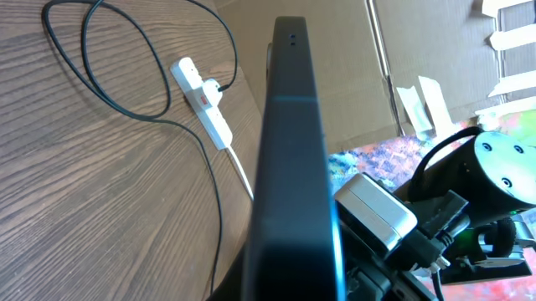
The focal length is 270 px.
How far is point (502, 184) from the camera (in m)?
0.17
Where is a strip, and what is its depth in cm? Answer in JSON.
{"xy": [520, 82], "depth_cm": 79.0}
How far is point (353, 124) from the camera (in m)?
0.94
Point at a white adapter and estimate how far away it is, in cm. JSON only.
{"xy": [203, 95], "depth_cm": 53.5}
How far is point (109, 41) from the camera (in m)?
0.40
